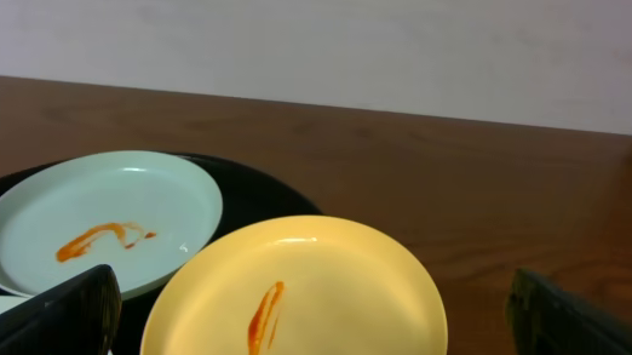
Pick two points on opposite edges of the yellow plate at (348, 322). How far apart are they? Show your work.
Actual size ≈ 18.2 cm
Edges: (160, 296), (438, 296)
Size in pixels = 438 - 160 = 278 px
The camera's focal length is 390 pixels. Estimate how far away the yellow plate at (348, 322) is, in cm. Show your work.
Distance = focal length × actual size / size in pixels = 390 × 18.2 / 278 = 25.5 cm
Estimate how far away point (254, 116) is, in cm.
55.7
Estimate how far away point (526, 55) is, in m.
0.587
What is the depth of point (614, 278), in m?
0.351
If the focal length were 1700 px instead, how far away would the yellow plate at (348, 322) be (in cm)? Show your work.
Distance = focal length × actual size / size in pixels = 1700 × 18.2 / 278 = 111.3 cm
